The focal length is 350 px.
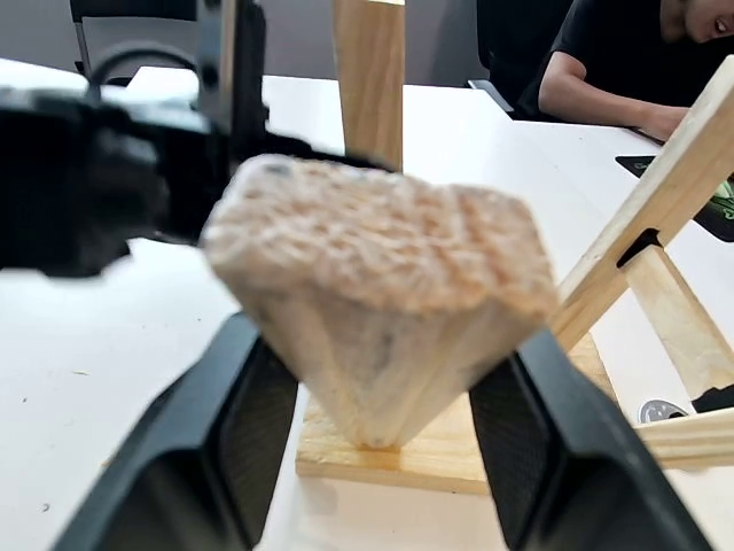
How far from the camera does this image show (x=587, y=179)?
474 mm

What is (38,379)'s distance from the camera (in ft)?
0.782

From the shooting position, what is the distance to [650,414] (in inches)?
10.09

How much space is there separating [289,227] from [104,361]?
0.273 m

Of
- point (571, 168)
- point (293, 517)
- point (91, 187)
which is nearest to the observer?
point (91, 187)

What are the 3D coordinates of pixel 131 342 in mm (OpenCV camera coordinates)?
(-182, 38, 263)

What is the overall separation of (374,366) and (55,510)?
24.4 cm

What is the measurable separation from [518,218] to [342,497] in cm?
20.6

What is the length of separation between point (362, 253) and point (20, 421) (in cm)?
29.3

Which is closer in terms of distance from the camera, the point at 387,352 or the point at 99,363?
the point at 387,352

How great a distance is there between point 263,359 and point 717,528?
1.010ft

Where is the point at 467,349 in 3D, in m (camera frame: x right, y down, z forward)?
(0.017, 0.010, 0.064)

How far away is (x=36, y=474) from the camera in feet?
0.666

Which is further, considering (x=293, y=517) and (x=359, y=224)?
(x=293, y=517)

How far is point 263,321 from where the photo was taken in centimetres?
6.0

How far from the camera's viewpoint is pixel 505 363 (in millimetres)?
67

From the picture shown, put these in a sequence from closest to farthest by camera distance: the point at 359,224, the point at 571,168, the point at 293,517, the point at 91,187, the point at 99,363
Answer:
the point at 359,224 → the point at 91,187 → the point at 293,517 → the point at 99,363 → the point at 571,168

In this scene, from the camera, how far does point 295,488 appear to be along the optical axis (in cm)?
21.0

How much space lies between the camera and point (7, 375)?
9.37 inches

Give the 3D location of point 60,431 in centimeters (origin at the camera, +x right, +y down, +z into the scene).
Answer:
(-19.9, 8.8, 22.0)

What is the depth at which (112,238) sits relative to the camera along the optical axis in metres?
0.133

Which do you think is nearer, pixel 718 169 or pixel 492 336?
pixel 492 336
